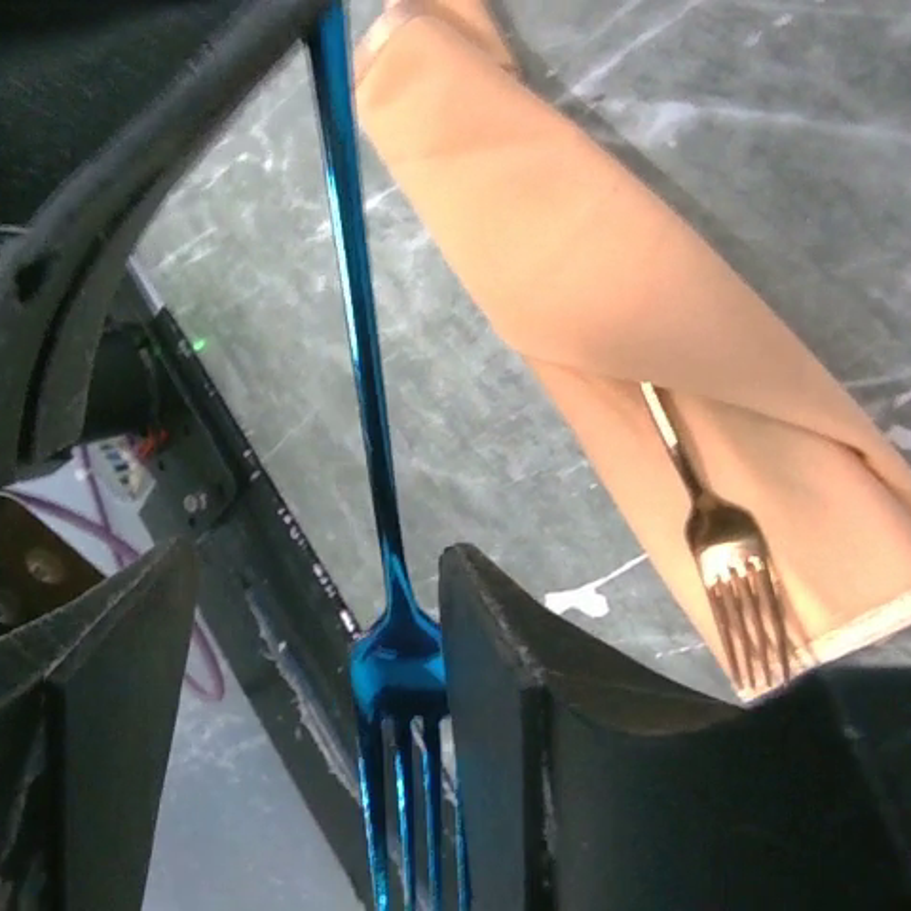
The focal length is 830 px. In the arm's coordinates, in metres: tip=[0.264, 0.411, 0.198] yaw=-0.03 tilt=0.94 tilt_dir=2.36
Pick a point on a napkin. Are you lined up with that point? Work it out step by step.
Napkin: at (606, 293)
Where the gripper would land if lowered straight down: (700, 410)
Gap right in the picture ≈ -0.031 m
Gap up in the picture ≈ 0.035 m
Picture right, in the arm's axes = (cos(yaw), sin(yaw)) = (cos(-0.03), sin(-0.03)) = (1.000, -0.030)
Picture up, in the arm's axes = (-sin(yaw), cos(yaw)) = (0.030, 1.000)
Move = gap right × picture right + gap up × picture up = -0.031 × (1.000, -0.030) + 0.035 × (0.030, 1.000) = (-0.030, 0.036) m
New position = tip + move = (0.264, 0.411) + (-0.030, 0.036) = (0.234, 0.447) m
Length of the move = √((-0.030)² + 0.036²) = 0.047 m
Lined up (within 0.02 m)? 0.047 ≥ 0.02, so no
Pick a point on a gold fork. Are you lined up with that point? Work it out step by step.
Gold fork: at (724, 536)
Where the gripper would land if lowered straight down: (700, 410)
Gap right in the picture ≈ 0.010 m
Gap up in the picture ≈ -0.042 m
Picture right, in the arm's axes = (cos(yaw), sin(yaw)) = (cos(-0.03), sin(-0.03)) = (1.000, -0.030)
Picture up, in the arm's axes = (-sin(yaw), cos(yaw)) = (0.030, 1.000)
Move = gap right × picture right + gap up × picture up = 0.010 × (1.000, -0.030) + (-0.042) × (0.030, 1.000) = (0.009, -0.042) m
New position = tip + move = (0.264, 0.411) + (0.009, -0.042) = (0.273, 0.369) m
Length of the move = √(0.009² + (-0.042)²) = 0.043 m
Lined up (within 0.02 m)? 0.043 ≥ 0.02, so no
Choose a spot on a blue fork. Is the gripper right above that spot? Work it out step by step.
Blue fork: at (399, 674)
Where the gripper would land if lowered straight down: (700, 410)
Gap right in the picture ≈ 0.014 m, after correcting for the viewing angle (in raw pixels, the point is left of the landing spot)
Gap up in the picture ≈ -0.022 m
Picture right, in the arm's axes = (cos(yaw), sin(yaw)) = (cos(-0.03), sin(-0.03)) = (1.000, -0.030)
Picture up, in the arm's axes = (-sin(yaw), cos(yaw)) = (0.030, 1.000)
Move = gap right × picture right + gap up × picture up = 0.014 × (1.000, -0.030) + (-0.022) × (0.030, 1.000) = (0.013, -0.022) m
New position = tip + move = (0.264, 0.411) + (0.013, -0.022) = (0.277, 0.389) m
Length of the move = √(0.013² + (-0.022)²) = 0.026 m
Lined up (within 0.02 m)? 0.026 ≥ 0.02, so no
